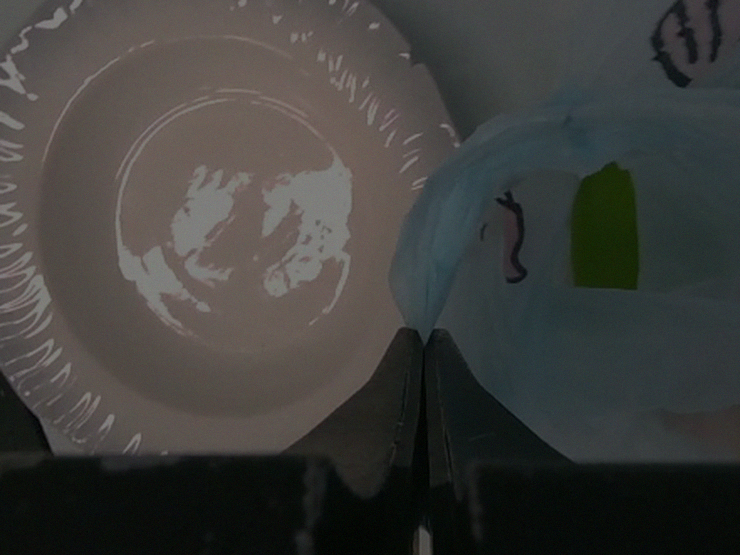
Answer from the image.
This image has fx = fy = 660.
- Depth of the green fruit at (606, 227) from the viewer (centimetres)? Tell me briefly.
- It's 25.4cm away.
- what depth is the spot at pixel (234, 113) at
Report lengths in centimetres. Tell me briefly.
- Somewhere near 27.4cm.
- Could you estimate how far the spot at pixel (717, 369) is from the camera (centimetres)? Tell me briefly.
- Estimated at 24.8cm.
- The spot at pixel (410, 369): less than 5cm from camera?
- No
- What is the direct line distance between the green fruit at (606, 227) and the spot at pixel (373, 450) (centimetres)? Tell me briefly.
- About 19.9cm, straight-line.
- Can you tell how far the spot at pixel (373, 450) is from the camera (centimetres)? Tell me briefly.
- Roughly 8.3cm.
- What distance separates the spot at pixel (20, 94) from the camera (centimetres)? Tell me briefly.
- Close to 27.0cm.
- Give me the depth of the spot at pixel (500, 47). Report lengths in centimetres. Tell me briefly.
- 25.7cm or so.
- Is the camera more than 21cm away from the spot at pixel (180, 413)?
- Yes
